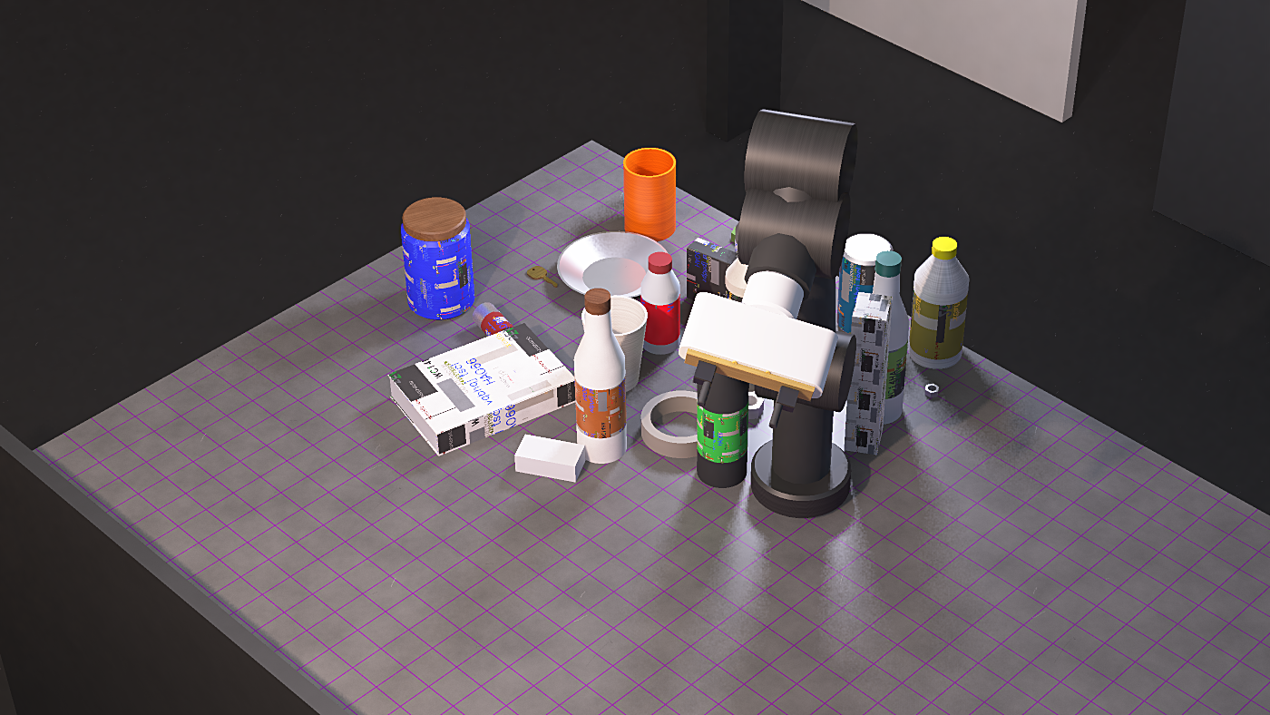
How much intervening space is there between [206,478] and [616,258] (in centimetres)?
65.0

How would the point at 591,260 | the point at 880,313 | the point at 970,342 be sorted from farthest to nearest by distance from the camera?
the point at 970,342
the point at 591,260
the point at 880,313

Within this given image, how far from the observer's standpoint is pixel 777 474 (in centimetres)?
263.2

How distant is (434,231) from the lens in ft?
9.315

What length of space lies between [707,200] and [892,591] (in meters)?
1.842

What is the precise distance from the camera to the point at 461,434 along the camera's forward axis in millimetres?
2720

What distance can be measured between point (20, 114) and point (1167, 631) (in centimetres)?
287.0

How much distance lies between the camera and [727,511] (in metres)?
2.638

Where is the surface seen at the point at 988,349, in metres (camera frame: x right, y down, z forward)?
(0.615, -0.013, 3.916)

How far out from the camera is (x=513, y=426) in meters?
2.761

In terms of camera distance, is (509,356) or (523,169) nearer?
(509,356)

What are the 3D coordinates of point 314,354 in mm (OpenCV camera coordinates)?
(-410, -4, 2876)

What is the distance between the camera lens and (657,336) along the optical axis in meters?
2.848

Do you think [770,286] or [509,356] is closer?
[770,286]

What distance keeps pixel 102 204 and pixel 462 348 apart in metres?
1.697

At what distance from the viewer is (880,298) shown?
2614 mm

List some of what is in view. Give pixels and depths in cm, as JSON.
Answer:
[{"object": "book", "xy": [482, 388], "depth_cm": 276.2}]

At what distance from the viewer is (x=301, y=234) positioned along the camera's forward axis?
13.811 feet
